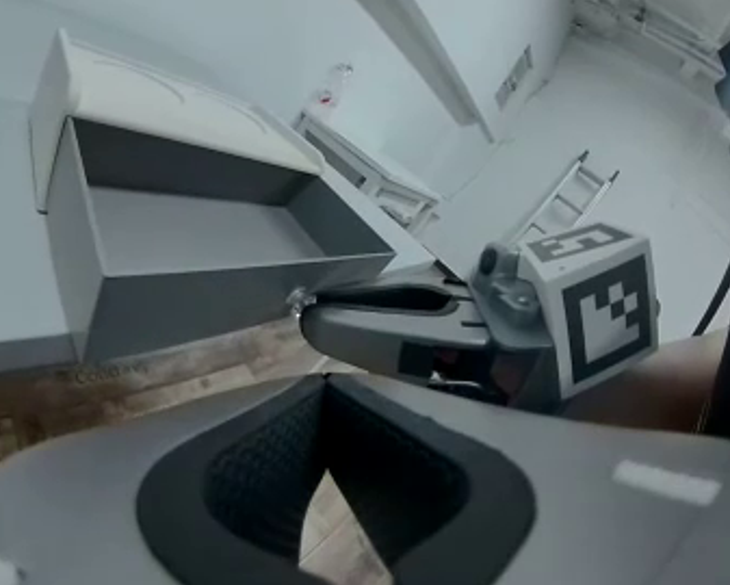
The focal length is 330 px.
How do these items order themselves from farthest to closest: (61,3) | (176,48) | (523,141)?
(523,141) → (176,48) → (61,3)

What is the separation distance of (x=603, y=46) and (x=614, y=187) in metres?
1.49

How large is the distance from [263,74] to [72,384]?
1.20 m

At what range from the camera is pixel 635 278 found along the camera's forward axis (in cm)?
12.2

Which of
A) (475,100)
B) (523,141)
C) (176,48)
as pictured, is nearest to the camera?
(176,48)

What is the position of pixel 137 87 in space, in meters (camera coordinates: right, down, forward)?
(-0.171, -0.148, 0.179)

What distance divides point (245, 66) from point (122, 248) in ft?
3.81

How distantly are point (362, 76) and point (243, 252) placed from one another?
5.043 ft

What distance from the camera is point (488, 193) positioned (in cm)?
314.0

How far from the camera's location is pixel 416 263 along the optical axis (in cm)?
49.9

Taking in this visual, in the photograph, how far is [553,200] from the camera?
2844mm

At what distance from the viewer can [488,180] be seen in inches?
123.09

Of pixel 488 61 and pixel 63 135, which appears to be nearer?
pixel 63 135

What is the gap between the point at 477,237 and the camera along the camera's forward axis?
10.623 ft

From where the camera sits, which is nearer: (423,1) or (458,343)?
(458,343)

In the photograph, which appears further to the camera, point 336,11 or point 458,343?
point 336,11

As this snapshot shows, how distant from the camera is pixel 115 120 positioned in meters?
0.14

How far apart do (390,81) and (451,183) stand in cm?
169.9

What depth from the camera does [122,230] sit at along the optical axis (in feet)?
0.57

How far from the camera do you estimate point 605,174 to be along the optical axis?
2628 millimetres

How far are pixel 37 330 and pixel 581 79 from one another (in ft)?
13.08

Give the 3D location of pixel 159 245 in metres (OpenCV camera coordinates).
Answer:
(-0.135, -0.027, 0.189)

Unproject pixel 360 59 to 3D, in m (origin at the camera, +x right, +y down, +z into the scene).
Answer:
(-0.002, -1.089, 1.290)
